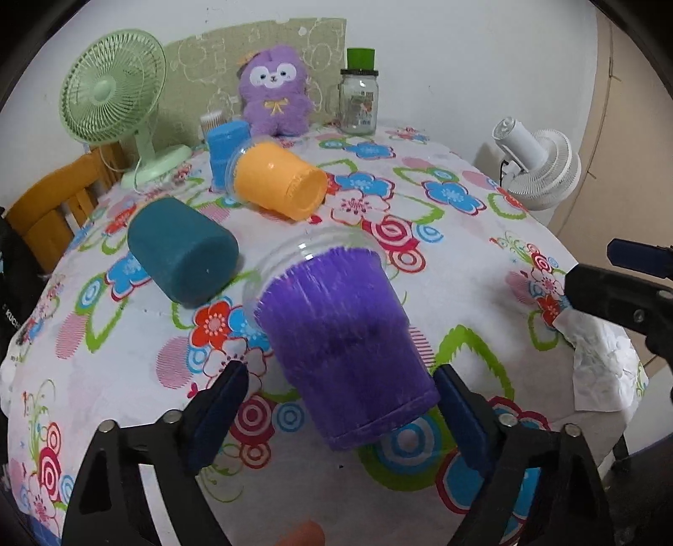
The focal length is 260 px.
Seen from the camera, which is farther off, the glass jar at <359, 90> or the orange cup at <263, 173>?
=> The glass jar is further away.
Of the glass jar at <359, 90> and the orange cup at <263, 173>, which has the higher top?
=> The glass jar is taller.
